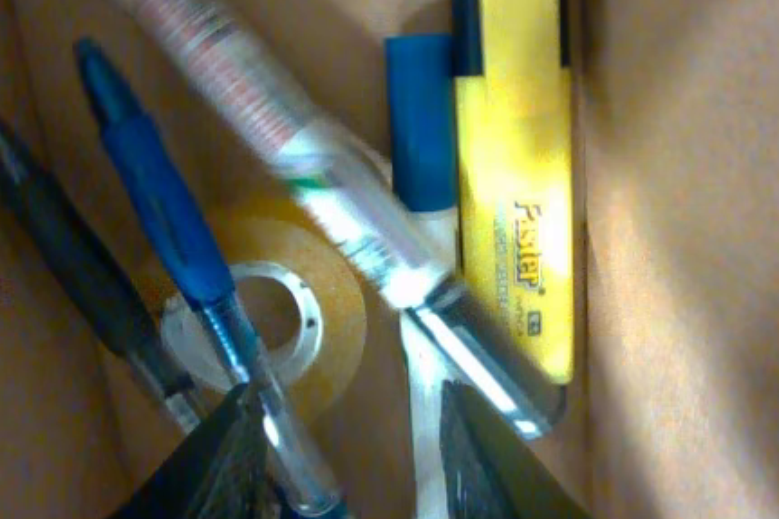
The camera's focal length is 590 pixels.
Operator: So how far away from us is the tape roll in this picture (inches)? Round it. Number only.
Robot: 5
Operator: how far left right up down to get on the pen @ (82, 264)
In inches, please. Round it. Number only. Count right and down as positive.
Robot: -2, 0
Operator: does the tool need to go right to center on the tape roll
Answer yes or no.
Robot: No
